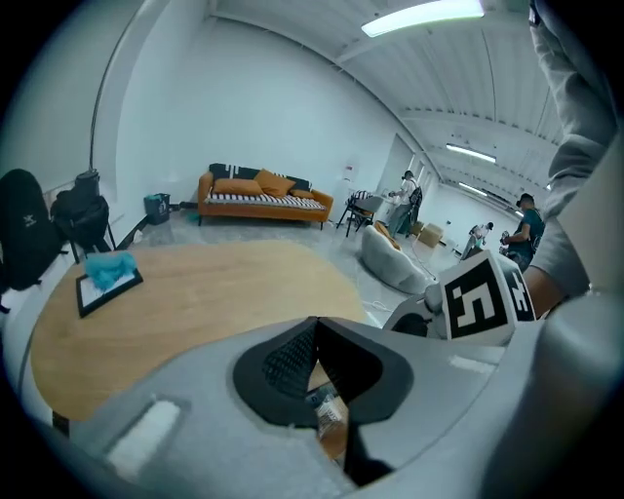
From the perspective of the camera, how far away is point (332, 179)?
268.8cm

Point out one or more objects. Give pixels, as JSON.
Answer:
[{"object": "orange sofa", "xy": [264, 194]}]

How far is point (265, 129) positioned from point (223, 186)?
109.8 centimetres

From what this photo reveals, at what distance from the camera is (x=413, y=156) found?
3563 mm

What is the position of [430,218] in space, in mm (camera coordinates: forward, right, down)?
(5381, 5023, -1212)

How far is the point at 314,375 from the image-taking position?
1.085 ft

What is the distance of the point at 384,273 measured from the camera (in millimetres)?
1457

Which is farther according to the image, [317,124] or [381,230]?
[317,124]

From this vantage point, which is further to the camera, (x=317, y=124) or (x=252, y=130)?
(x=317, y=124)

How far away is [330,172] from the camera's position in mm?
2575

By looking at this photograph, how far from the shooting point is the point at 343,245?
2.126 meters

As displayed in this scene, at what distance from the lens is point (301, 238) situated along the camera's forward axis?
74.95 inches

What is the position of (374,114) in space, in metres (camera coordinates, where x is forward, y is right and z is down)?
(2.274, 1.228, -2.693)

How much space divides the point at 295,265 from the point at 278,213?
139.0 cm

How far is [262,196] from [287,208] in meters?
0.334

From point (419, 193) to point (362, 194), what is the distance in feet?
5.900

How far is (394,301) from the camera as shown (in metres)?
1.281

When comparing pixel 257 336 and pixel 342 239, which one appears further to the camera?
pixel 342 239
